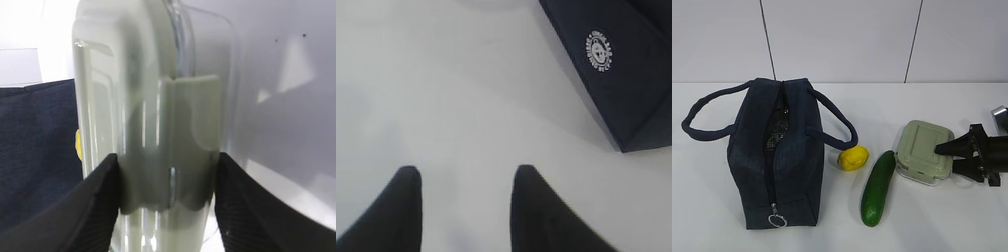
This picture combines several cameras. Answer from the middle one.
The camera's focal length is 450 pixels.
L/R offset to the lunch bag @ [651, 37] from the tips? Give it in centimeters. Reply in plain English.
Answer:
The lateral shift required before the jaws line up with the lunch bag @ [651, 37] is 13.7 cm to the right.
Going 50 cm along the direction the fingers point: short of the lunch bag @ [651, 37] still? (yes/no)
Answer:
no
